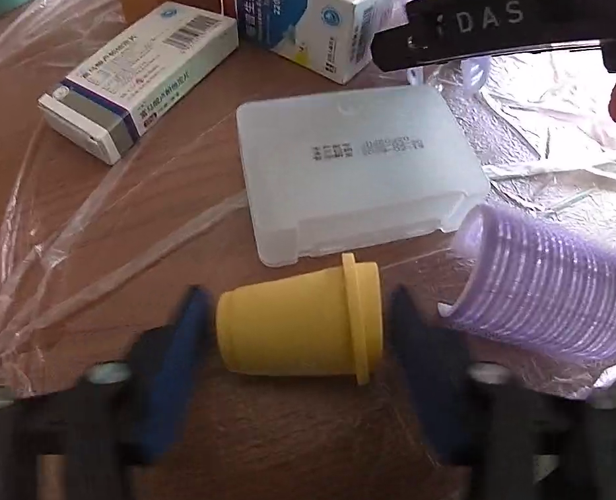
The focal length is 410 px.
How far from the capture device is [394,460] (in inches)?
4.31

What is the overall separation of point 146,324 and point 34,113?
12.9cm

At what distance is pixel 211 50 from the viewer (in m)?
0.169

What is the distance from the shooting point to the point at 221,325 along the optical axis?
10.2cm

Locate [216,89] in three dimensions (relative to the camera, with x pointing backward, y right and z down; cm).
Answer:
(-17.3, -4.2, -7.3)

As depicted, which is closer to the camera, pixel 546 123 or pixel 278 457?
pixel 278 457

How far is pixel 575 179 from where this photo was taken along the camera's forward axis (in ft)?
0.531

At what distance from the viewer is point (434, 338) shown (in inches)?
3.62

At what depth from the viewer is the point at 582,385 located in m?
0.119

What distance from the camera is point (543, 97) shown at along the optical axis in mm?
187

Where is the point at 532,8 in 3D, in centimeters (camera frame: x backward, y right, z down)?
(-7.5, 5.6, -5.7)

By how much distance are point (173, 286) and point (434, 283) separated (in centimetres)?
8.8

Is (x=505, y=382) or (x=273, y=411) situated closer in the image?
(x=505, y=382)

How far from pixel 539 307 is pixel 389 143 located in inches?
2.81

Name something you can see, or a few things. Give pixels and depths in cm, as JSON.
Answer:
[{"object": "yellow cup", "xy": [298, 327], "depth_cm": 9.6}]

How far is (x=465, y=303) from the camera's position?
4.26 inches

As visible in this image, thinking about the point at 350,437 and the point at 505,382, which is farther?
the point at 350,437

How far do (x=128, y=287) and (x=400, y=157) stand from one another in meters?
0.101
